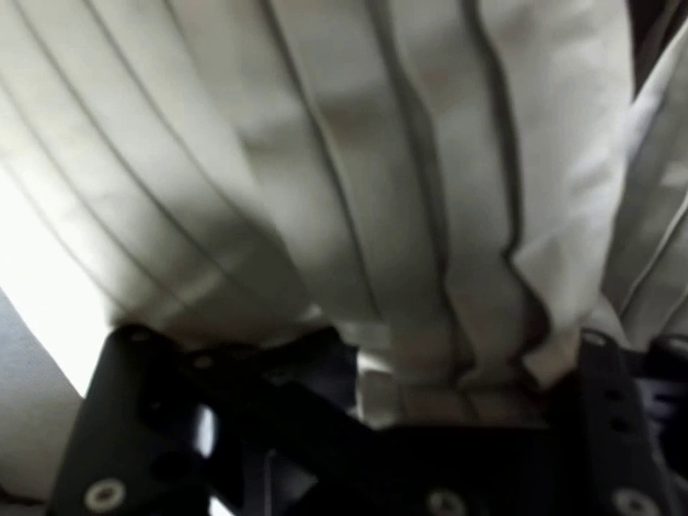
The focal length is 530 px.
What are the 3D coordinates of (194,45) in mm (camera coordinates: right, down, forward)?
(-24, -34, 82)

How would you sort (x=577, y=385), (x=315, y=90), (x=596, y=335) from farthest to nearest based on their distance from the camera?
(x=596, y=335)
(x=577, y=385)
(x=315, y=90)

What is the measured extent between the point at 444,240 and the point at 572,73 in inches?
1.29

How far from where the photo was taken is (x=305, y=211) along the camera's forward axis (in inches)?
3.62

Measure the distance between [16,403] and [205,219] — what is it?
0.39 meters

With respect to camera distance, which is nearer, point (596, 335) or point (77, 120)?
point (77, 120)

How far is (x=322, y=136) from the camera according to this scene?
0.09 m

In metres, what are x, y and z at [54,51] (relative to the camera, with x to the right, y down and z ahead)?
(-0.049, -0.035, 0.085)

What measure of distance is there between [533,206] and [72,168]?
0.271ft

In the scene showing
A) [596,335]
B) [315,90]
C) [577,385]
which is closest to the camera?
[315,90]

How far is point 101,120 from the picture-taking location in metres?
0.09

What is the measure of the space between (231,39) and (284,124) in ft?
0.05

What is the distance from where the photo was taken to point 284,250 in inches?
3.95

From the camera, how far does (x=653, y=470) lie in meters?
0.08

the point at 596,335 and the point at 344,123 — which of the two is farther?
the point at 596,335

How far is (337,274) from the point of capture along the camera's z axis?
0.10 m

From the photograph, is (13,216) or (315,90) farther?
(13,216)

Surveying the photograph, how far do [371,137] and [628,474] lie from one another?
0.203 feet

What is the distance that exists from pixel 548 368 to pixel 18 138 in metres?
0.11

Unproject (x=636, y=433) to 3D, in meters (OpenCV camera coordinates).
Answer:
(0.047, 0.028, 0.089)

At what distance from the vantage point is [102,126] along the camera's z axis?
9.0 centimetres

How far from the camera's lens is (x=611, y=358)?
4.47 inches

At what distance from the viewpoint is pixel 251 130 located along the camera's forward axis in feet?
0.28
